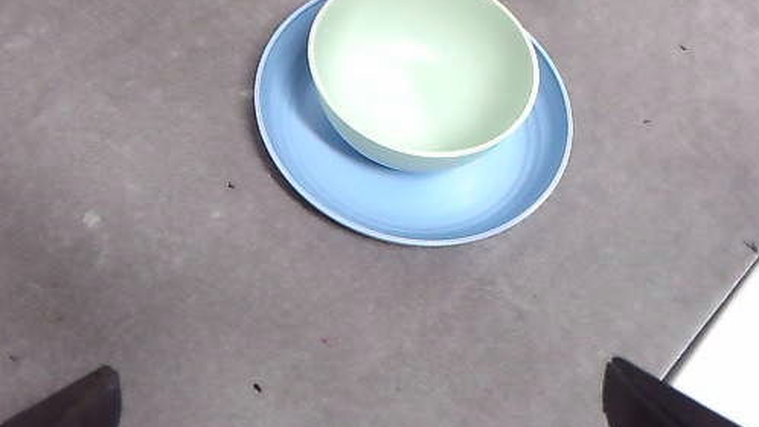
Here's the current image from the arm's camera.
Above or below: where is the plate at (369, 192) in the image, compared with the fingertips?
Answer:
Above.
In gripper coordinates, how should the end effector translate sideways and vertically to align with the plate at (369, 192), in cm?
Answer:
Right 0.2 cm, down 6.3 cm.
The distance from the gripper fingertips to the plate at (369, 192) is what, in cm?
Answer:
30.2 cm.
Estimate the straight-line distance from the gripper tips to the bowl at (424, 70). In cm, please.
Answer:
36.8 cm.
